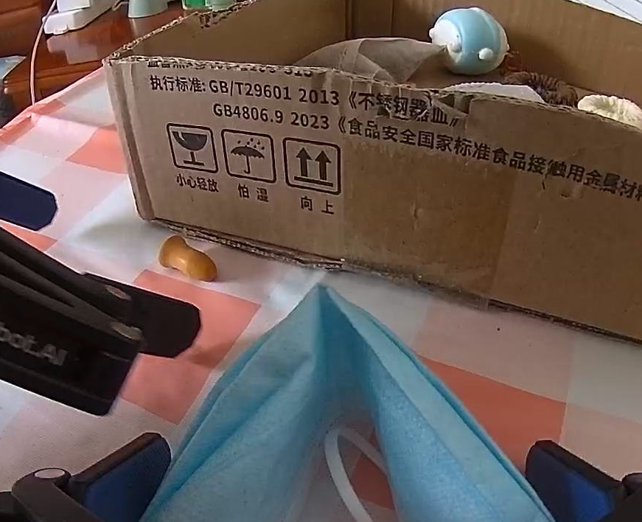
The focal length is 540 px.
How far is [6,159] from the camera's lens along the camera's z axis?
0.30m

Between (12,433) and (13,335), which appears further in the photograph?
(12,433)

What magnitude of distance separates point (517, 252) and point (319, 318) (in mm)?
76

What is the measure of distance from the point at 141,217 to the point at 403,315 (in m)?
0.13

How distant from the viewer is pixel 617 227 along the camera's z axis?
0.499ft

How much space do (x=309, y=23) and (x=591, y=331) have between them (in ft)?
0.86

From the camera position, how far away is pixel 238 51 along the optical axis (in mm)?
273

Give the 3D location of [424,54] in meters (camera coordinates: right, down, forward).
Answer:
(0.062, -0.129, 0.321)

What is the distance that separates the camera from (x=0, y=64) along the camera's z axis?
71.2cm

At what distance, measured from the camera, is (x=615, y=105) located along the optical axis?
0.29m

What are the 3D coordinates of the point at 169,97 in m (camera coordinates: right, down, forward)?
(-0.055, -0.060, 0.189)

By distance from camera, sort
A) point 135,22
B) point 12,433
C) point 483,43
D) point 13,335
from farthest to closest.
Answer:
point 135,22 > point 483,43 > point 12,433 > point 13,335

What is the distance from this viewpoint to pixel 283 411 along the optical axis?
0.13 metres

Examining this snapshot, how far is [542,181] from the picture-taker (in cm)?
15.4

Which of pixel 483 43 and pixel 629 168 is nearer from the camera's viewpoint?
pixel 629 168

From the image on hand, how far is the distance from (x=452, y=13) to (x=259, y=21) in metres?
0.13

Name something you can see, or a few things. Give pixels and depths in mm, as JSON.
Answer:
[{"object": "blue mask", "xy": [427, 437], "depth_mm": 112}]

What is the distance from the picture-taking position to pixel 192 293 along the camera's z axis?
0.20m
